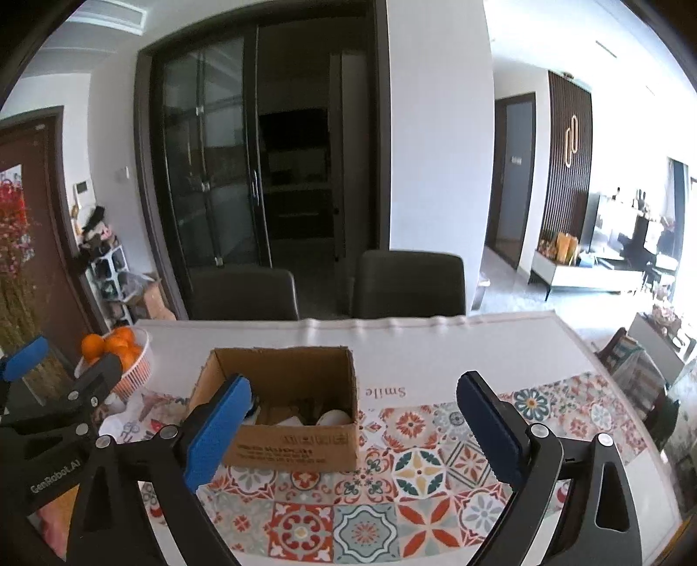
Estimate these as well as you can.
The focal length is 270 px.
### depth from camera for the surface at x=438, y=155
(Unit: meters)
Roughly 1.226 m.

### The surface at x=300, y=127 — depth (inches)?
Roughly 109.9 in.

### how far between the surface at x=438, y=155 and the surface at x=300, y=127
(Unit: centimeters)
Roughly 234.7 cm.

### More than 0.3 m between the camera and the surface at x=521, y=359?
Yep.

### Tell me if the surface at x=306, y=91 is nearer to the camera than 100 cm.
Nope.

